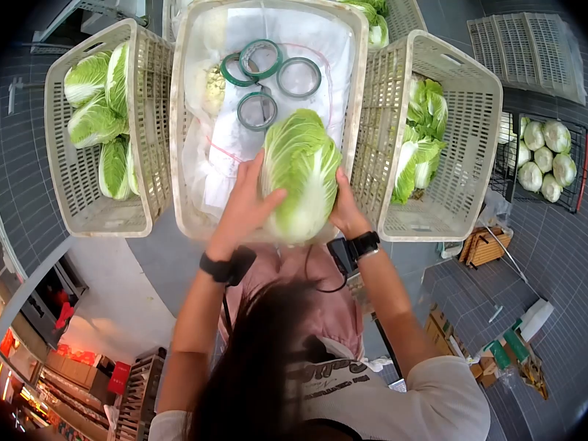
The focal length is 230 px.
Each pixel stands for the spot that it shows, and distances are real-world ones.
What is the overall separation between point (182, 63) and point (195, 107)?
115mm

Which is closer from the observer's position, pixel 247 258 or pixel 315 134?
pixel 315 134

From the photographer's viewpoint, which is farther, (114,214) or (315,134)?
(114,214)

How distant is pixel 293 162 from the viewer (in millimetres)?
319

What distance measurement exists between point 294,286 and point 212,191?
15.34 inches

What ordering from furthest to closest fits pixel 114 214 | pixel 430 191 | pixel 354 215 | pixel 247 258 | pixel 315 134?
1. pixel 430 191
2. pixel 114 214
3. pixel 354 215
4. pixel 247 258
5. pixel 315 134

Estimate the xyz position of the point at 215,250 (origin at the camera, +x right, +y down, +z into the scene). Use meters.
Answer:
(-0.113, 0.043, 0.312)

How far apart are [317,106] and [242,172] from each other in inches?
9.50

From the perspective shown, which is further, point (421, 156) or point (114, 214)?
point (421, 156)

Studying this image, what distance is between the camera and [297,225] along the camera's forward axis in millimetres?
383

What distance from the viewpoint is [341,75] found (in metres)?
0.428

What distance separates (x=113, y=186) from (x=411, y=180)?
1192 mm

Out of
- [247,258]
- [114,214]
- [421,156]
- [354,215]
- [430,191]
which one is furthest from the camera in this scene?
[430,191]

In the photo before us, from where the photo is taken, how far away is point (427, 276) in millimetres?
1794

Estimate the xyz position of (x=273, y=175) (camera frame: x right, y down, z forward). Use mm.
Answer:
(-32, -71, 352)

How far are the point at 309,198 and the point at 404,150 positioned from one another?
2.126ft

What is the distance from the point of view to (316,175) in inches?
13.57

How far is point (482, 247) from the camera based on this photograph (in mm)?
1383

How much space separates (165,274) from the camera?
1582 mm

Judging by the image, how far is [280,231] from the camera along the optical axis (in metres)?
0.389

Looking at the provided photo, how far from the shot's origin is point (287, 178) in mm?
339

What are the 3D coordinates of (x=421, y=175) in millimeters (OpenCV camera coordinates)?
(532, -189, 825)

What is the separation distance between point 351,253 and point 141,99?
0.639m
